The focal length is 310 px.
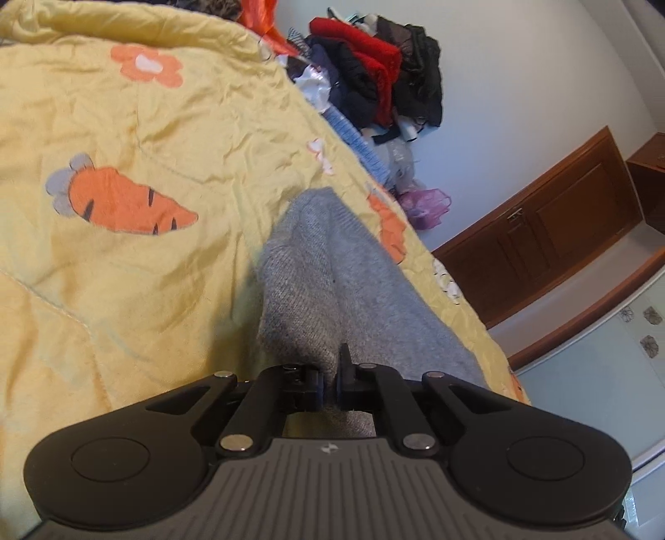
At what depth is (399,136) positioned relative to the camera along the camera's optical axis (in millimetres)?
1649

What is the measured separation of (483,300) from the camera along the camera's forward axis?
2.372 m

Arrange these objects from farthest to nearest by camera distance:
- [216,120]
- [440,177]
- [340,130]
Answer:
1. [440,177]
2. [340,130]
3. [216,120]

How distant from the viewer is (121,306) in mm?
118

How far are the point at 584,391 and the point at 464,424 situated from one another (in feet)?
4.659

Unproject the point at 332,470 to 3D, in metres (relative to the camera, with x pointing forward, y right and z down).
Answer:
(0.052, 0.001, 0.037)

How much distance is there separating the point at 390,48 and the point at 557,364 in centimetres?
169.3

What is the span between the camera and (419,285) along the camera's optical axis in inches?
17.50

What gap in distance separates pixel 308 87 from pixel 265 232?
50.9cm

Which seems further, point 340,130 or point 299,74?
point 340,130

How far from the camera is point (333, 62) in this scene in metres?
1.220

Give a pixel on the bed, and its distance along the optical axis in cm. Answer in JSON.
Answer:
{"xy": [125, 291], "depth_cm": 12.3}

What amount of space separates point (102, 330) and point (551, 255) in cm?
271.3

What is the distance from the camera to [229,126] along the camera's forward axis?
27.0 centimetres

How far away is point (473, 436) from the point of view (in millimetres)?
58

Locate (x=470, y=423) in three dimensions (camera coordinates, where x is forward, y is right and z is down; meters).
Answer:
(0.063, 0.034, 0.035)

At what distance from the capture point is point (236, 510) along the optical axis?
4.0cm
